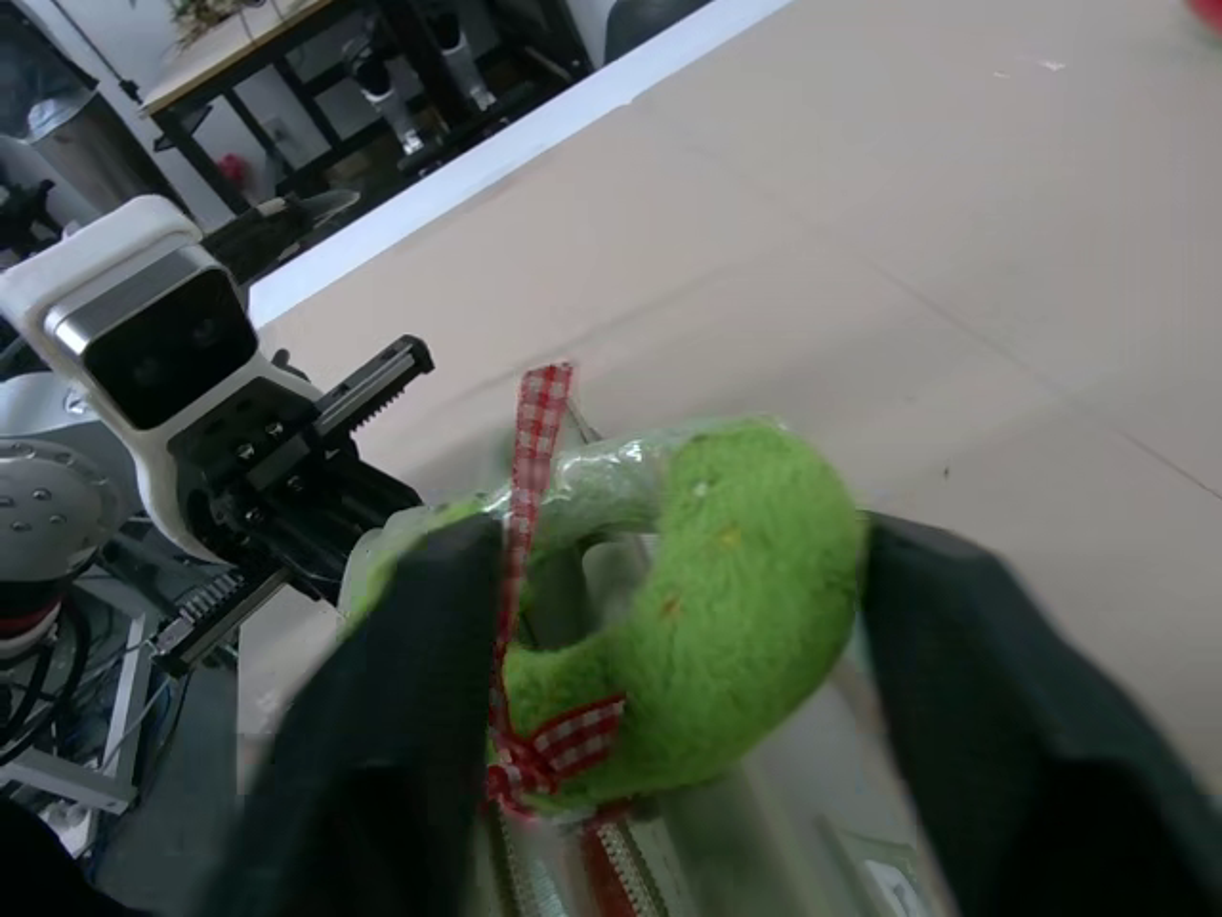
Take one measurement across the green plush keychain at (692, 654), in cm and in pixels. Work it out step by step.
True span ~ 4.8 cm
Edges: (652, 433), (715, 775)
Span in pixels = sqrt((715 - 652)**2 + (775 - 433)**2) = 348 px
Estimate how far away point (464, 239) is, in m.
0.60
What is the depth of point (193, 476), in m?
0.21
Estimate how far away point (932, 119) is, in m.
0.43
